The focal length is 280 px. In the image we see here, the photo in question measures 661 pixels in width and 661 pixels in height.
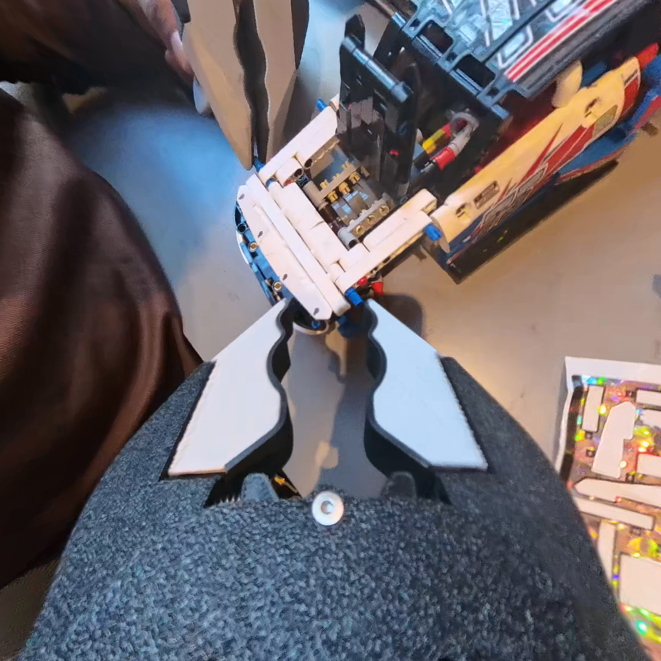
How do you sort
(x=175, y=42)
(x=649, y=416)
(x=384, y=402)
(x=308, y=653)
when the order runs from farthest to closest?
(x=175, y=42) > (x=649, y=416) > (x=384, y=402) > (x=308, y=653)

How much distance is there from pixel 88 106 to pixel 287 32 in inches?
10.31

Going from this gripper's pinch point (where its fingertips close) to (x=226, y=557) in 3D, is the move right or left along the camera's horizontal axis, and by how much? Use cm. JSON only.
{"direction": "left", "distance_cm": 1.7}

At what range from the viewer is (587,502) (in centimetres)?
14.3

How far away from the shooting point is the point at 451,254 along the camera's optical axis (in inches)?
6.04

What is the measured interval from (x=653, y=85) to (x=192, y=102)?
30.6 cm

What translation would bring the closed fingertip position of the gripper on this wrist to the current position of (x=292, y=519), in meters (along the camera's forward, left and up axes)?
(-0.103, 0.006, -0.048)

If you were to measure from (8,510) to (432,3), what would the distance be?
12.81 inches

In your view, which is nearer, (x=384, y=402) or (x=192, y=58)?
(x=384, y=402)

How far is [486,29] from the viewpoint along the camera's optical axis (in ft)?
0.360

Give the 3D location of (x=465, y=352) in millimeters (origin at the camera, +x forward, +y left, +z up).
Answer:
(167, -82, -13)

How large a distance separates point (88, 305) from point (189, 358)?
7.5 cm

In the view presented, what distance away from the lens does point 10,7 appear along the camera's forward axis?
0.698 feet

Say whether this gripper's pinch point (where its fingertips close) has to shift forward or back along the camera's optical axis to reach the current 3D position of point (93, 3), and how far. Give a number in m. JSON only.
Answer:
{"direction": "forward", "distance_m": 0.056}

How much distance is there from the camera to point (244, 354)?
97 millimetres

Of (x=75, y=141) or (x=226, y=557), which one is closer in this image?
(x=226, y=557)

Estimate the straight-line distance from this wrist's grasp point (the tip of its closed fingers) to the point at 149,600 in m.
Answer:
0.127

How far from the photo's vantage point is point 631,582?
13.5 cm

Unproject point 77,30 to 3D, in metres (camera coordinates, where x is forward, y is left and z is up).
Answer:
(0.225, 0.205, 0.243)

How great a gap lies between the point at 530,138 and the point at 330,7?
8.26 inches

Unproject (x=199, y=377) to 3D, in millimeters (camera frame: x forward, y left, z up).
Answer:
(86, 41, -15)

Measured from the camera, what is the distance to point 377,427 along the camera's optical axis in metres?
0.072

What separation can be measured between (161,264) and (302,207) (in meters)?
0.159

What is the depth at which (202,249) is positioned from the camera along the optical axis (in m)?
0.231

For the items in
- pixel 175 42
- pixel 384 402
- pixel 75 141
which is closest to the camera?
pixel 384 402

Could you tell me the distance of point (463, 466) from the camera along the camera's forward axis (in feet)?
0.207

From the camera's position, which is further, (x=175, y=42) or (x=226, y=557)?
(x=175, y=42)
